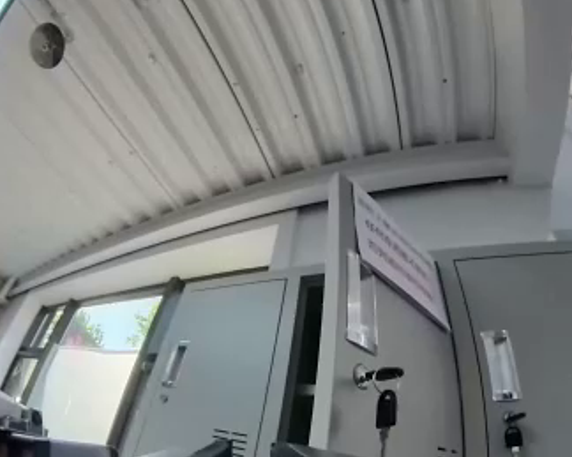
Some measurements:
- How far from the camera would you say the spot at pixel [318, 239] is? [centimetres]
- 132.7 centimetres
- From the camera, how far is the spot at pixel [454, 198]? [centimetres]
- 125.1 centimetres
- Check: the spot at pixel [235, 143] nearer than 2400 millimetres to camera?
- Yes
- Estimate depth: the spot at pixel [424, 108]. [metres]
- 1.303 metres
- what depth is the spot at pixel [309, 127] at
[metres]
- 1.466 metres
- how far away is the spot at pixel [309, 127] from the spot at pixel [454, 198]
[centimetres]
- 80.3 centimetres
